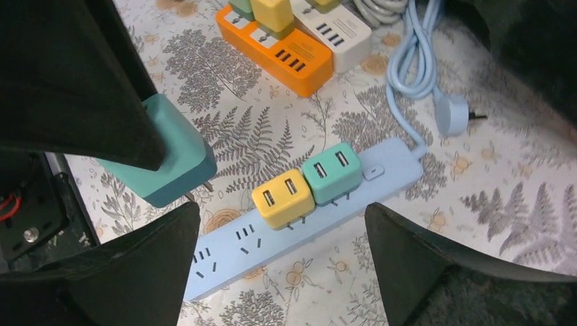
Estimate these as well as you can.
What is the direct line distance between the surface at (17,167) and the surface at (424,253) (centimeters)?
Best guess: 42 cm.

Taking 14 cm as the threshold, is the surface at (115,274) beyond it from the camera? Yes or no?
No.

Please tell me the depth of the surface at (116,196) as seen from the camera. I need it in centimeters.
34 cm or so.

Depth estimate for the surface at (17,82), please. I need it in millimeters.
It's about 104 mm away.

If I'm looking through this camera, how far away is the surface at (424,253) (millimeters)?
Somewhere near 88 mm.

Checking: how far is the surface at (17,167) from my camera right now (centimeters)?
34 cm or so.

